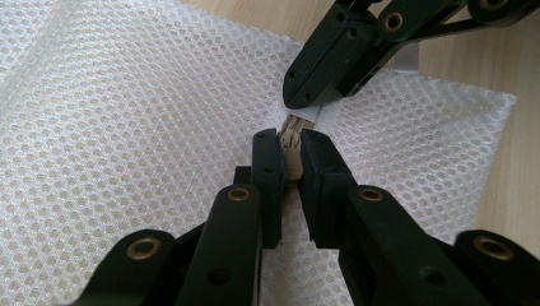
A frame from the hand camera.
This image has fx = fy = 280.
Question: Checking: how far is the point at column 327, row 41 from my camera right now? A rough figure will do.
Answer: From where the picture was taken, the point at column 327, row 41 is about 9 cm away.

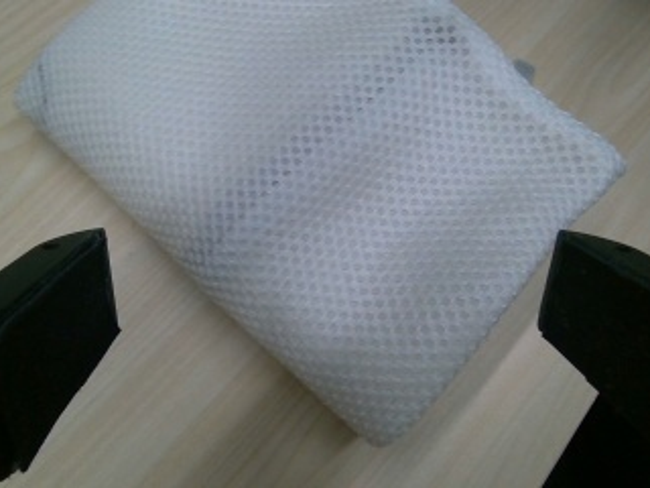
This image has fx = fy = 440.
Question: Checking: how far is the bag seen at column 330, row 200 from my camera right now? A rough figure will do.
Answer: From where the picture was taken, the bag seen at column 330, row 200 is about 15 cm away.

